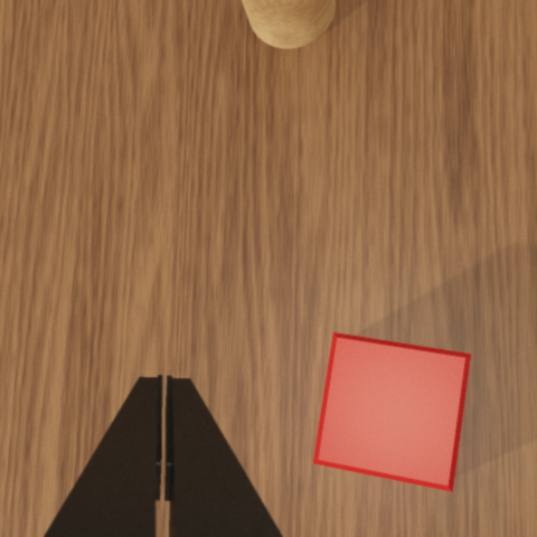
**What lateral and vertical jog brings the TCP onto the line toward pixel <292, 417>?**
Right by 2 in / down by 3 in.

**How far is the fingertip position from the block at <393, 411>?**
4 in.

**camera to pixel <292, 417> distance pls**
11 in.

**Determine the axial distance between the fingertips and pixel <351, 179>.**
5 in.

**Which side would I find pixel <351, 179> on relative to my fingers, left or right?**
Right.

